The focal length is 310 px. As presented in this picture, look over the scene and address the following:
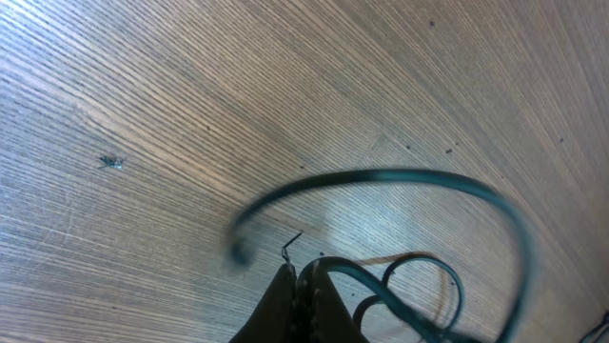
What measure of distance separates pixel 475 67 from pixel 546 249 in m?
0.286

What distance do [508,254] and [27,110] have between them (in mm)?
443

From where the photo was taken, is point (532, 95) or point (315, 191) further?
point (532, 95)

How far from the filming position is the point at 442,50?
0.767 ft

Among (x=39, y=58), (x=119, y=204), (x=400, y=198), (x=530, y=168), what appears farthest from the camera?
(x=530, y=168)

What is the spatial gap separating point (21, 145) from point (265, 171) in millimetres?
125

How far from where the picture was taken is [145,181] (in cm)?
17.4

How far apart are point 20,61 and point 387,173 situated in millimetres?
228

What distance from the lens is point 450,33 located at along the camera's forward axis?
23.2cm

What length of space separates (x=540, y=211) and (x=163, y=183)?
404 millimetres

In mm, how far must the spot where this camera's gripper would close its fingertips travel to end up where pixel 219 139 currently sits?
116

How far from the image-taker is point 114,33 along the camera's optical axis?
5.89 inches

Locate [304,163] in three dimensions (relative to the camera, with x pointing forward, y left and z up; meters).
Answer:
(0.212, 0.001, 0.006)

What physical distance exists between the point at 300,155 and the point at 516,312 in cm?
39.7

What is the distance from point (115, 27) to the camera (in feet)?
0.489

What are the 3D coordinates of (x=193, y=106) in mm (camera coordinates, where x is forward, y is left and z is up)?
(174, 63, 37)

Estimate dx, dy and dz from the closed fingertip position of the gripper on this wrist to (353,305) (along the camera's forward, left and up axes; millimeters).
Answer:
(177, -44, -84)

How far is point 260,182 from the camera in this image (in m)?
0.203

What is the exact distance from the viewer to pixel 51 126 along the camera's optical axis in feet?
0.491

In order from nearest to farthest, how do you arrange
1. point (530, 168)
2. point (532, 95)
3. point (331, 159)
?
1. point (331, 159)
2. point (532, 95)
3. point (530, 168)

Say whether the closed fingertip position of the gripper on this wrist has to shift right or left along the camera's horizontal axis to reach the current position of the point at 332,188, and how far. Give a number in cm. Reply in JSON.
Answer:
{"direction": "right", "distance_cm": 2.1}

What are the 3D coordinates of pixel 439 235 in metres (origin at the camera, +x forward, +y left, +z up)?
(0.294, -0.128, -0.060)

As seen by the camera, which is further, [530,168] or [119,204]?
[530,168]

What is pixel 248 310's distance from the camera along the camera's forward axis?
0.228 metres

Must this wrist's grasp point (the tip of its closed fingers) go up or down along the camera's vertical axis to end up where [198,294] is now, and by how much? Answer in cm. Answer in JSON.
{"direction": "down", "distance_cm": 4.9}

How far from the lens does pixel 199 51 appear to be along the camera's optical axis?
167 mm

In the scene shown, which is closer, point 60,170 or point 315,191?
point 60,170
